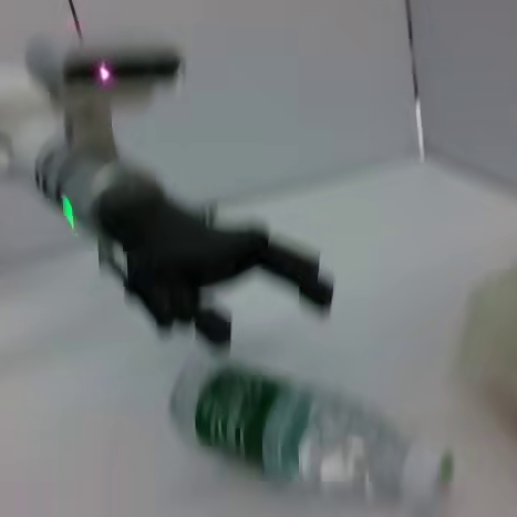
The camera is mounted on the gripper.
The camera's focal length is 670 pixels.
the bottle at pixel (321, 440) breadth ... 5.3 centimetres
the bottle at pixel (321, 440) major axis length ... 17.9 centimetres
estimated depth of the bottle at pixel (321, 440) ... 37.1 centimetres
